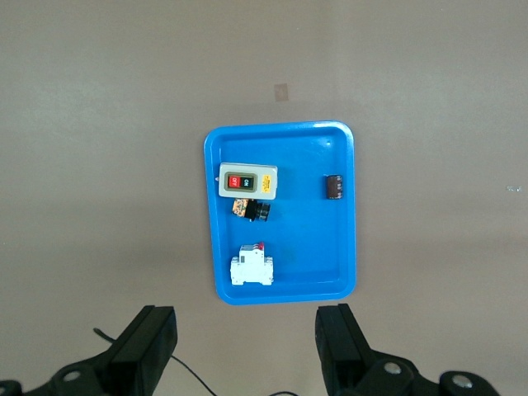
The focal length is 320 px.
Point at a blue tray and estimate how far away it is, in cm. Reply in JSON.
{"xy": [307, 234], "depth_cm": 61.7}
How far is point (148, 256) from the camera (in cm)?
62.3
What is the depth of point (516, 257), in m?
0.627
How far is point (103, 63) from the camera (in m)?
0.564
